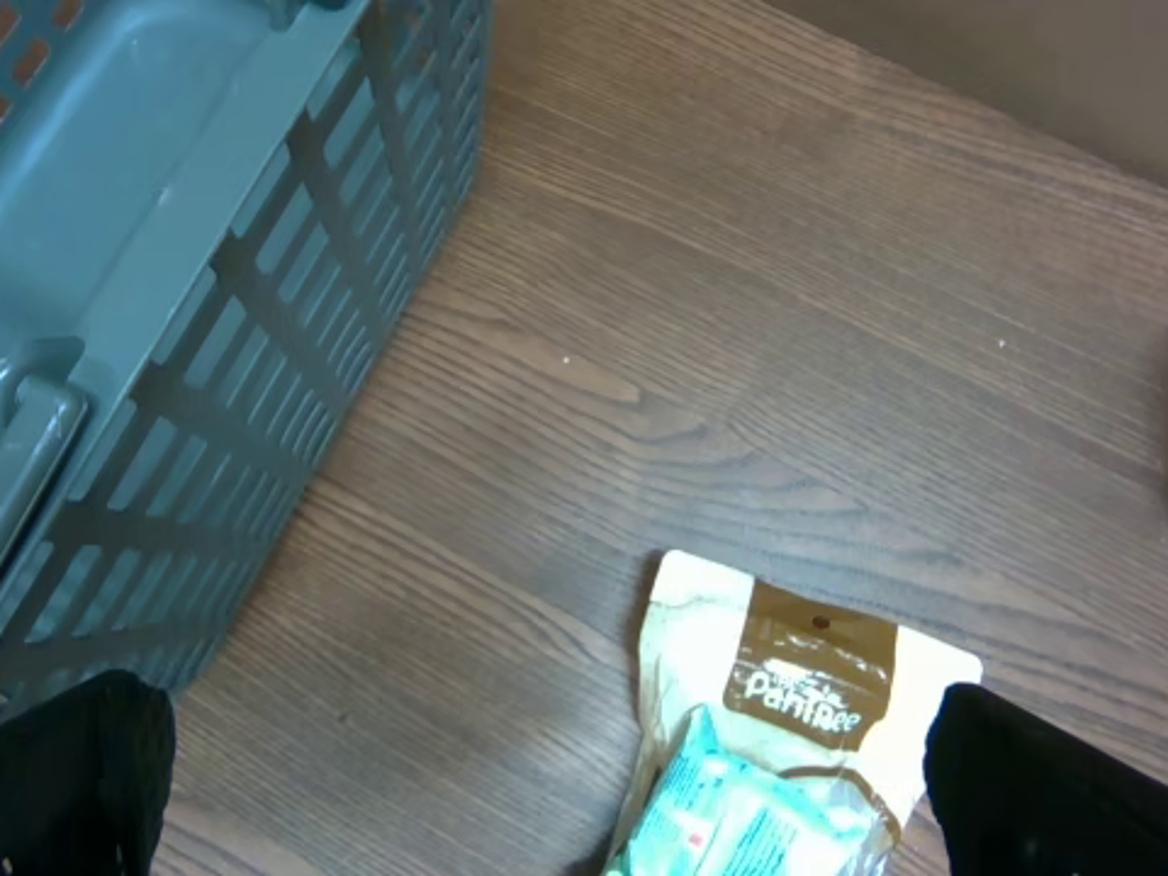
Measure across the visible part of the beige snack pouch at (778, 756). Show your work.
Real size ≈ 12.9 cm
Opposite edges: (639, 710), (916, 802)
Size in pixels = √((916 - 639)² + (802 - 710)²) = 292 px
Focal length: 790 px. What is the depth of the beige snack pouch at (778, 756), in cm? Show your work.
Depth = focal length × real size / size in pixels = 790 × 12.9 / 292 = 34.9 cm
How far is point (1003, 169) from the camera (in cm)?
45.3
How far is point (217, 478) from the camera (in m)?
0.276
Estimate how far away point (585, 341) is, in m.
0.429
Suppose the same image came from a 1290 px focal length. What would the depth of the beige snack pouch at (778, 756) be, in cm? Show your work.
Depth = focal length × real size / size in pixels = 1290 × 12.9 / 292 = 57.0 cm
